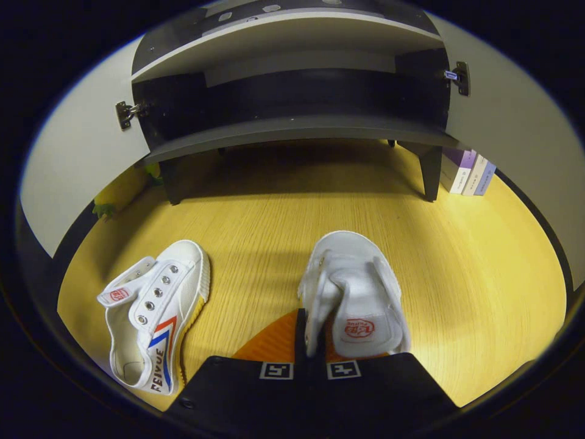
1. Need the closer of the point at <432, 274> and the point at <175, 181> to the camera.
the point at <432, 274>
2. Camera distance of the point at <274, 290>?
20.0 centimetres
3. how far is it the point at <432, 274> to the point at <175, 181>
46.6 centimetres
4. Estimate the real-world distance between the point at <387, 315> and the point at <274, 290>.
13.1 centimetres
5. Which has the lower depth value, the point at <211, 235> or the point at <387, 315>?
the point at <387, 315>
